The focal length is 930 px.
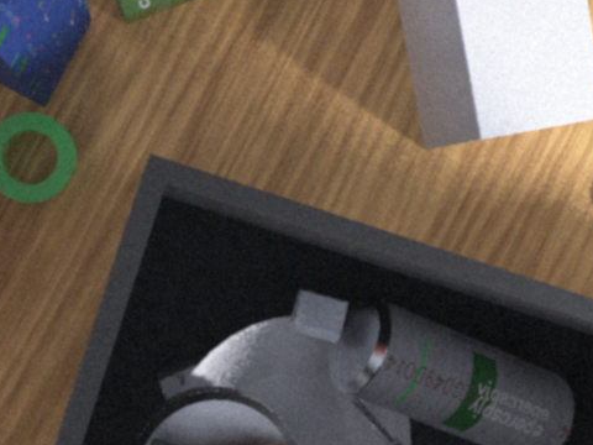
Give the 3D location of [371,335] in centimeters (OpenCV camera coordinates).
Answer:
(3.8, 5.8, 48.3)

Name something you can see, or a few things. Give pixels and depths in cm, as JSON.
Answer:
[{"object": "can", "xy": [451, 381], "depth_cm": 49.1}, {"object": "bolt", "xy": [389, 441], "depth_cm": 50.1}, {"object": "box", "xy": [499, 32], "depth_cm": 49.4}]

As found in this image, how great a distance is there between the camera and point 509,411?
50.7cm

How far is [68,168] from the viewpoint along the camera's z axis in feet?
1.727

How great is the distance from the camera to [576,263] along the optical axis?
1.978 feet

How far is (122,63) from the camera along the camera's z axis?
1.803ft

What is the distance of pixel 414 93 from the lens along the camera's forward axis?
582 mm

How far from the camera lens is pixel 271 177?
567 mm

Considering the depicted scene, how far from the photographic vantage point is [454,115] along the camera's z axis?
1.718 feet

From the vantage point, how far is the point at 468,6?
1.610 ft
